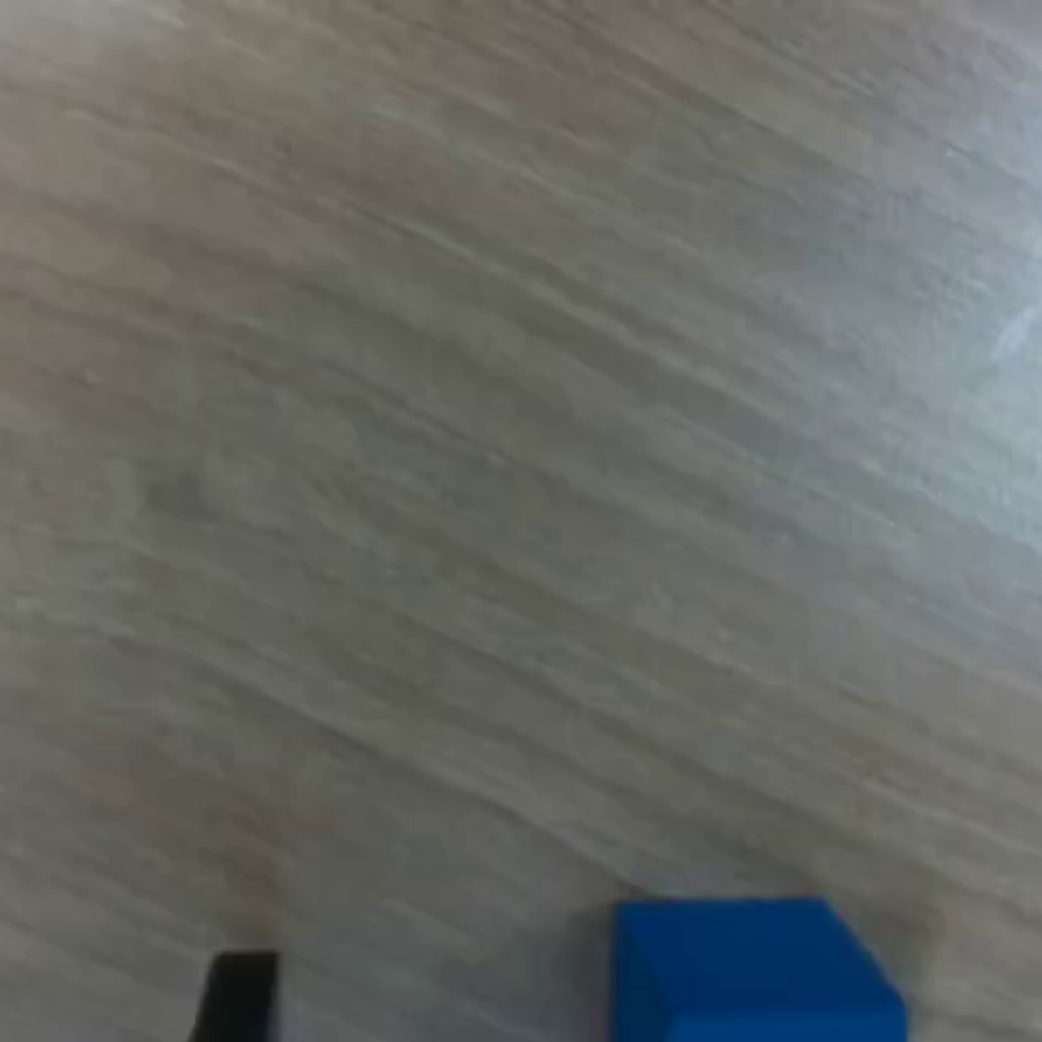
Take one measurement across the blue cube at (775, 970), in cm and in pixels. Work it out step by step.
Real size ≈ 2.9 cm
Edge pixels: (615, 970), (880, 970)
Apparent size = 880 - 615 = 265 px
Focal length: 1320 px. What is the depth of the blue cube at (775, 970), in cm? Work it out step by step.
Depth = focal length × real size / apparent size = 1320 × 2.9 / 265 = 14.4 cm
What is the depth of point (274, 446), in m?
0.148
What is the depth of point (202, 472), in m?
0.148
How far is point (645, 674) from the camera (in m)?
0.155
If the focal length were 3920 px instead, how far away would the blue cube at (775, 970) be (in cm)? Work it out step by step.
Depth = focal length × real size / apparent size = 3920 × 2.9 / 265 = 42.9 cm
